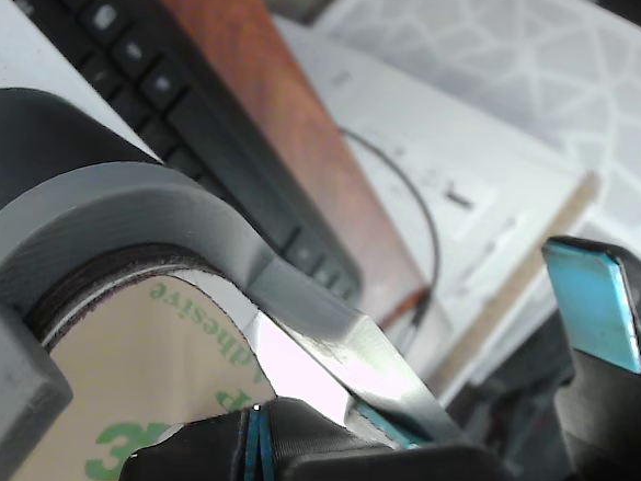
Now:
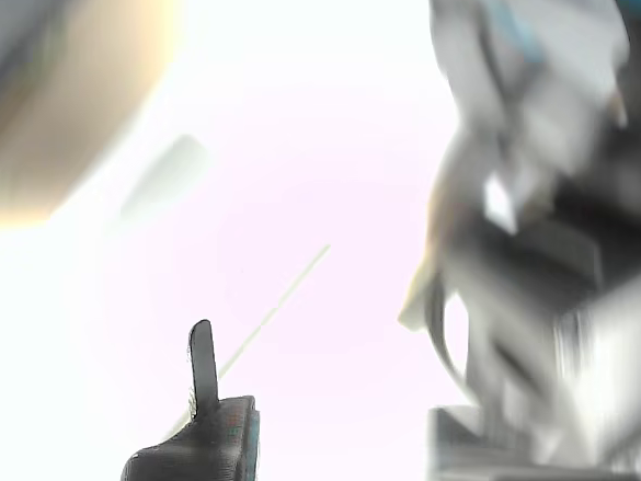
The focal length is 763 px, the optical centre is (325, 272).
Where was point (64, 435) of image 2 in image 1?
out of view
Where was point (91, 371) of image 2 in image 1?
out of view
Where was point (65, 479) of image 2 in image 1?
out of view
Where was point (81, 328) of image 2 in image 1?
out of view
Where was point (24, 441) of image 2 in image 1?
out of view
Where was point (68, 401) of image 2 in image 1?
out of view
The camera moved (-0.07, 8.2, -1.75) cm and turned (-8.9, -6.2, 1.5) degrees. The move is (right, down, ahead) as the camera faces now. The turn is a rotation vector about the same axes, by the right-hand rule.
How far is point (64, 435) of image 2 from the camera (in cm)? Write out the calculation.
Match in image 1: out of view, so can't triangulate
Depth ≈ 18.9 cm
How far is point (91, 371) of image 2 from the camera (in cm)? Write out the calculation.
Match in image 1: out of view, so can't triangulate
Depth ≈ 18.5 cm
